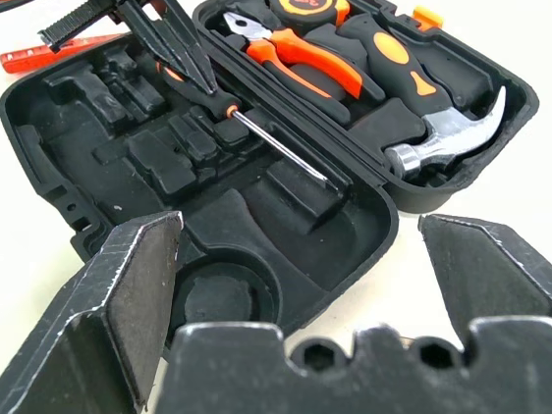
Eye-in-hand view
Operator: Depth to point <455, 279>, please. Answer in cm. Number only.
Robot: 8.7
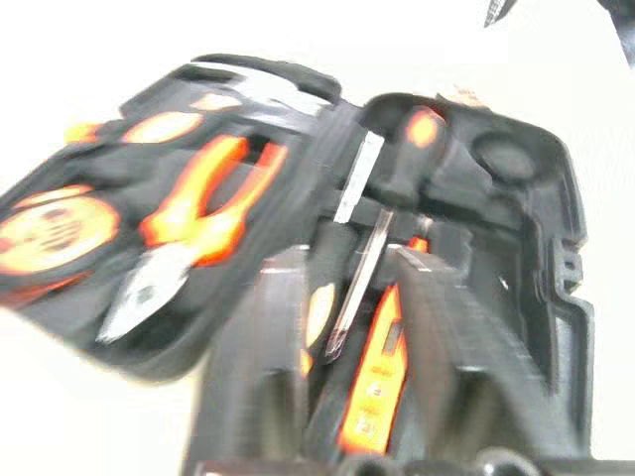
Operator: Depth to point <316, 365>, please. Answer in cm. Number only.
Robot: 15.9
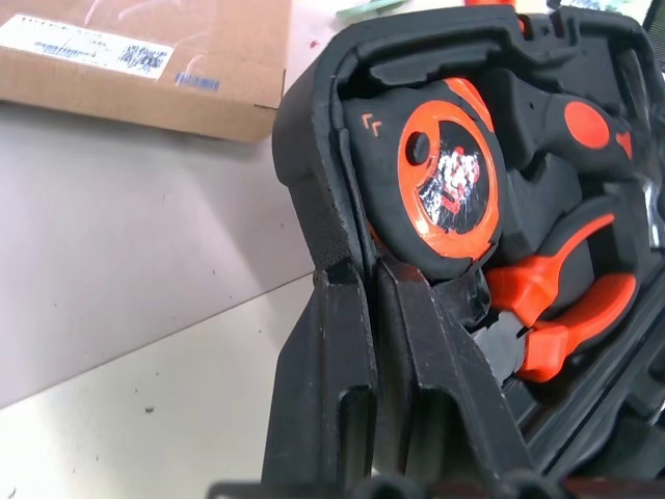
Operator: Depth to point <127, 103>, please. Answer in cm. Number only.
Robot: 17.0
